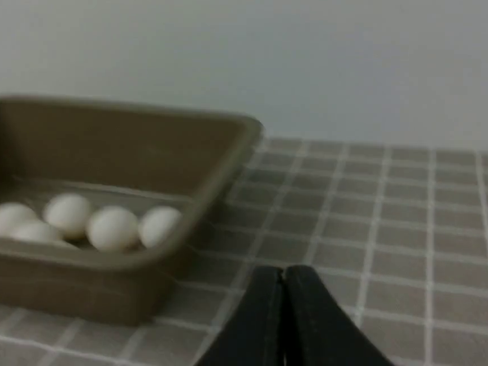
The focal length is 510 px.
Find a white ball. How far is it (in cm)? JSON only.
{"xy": [113, 235], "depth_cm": 42.2}
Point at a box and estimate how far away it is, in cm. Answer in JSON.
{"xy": [25, 147], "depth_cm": 54.1}
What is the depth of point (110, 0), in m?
0.58
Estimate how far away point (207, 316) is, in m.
0.37
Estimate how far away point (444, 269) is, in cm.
40.3
